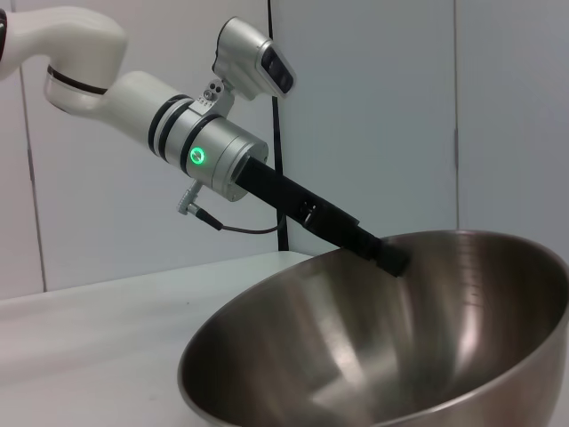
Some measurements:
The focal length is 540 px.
Query: Which lies at a shorter distance from the camera: the spot at pixel 43,181 or the bowl near 382,357? Answer none if you can't see it.
Result: the bowl near 382,357
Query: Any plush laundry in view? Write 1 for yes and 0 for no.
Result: 0
Query: Locate a can and estimate the distance from the camera (cm). Answer none if you can't see it.
Result: none
Query: Of the spot at pixel 312,141 and the spot at pixel 108,307, is the latter farther from the camera? Write 1 for yes and 0 for no.
Result: 0
Query: How far would I have to move to get from the spot at pixel 175,248 to the spot at pixel 90,365 in a straight line? No need to be exact.
Result: 40 cm
